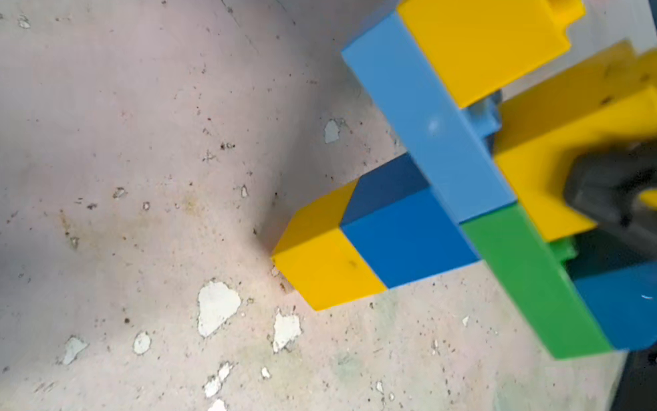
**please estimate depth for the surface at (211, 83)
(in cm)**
19.1 cm

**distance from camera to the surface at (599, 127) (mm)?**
122 mm

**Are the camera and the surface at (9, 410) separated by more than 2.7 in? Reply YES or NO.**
YES

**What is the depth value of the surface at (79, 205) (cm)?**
15.5 cm

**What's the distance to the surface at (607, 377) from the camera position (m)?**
0.390 m

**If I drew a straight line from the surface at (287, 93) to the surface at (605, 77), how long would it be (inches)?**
5.2 in

